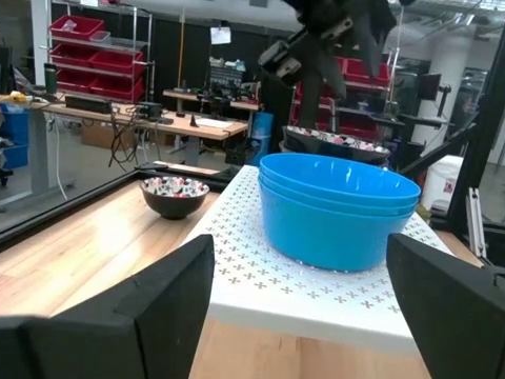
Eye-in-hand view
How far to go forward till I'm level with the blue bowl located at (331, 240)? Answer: 4.0 in
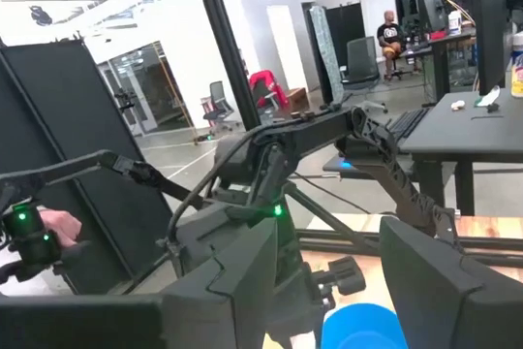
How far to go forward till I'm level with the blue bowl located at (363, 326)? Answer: 9.5 in
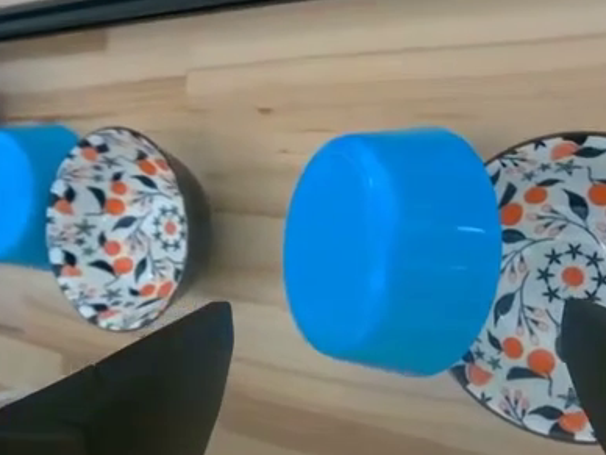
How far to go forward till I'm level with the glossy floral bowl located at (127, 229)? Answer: 9.1 in
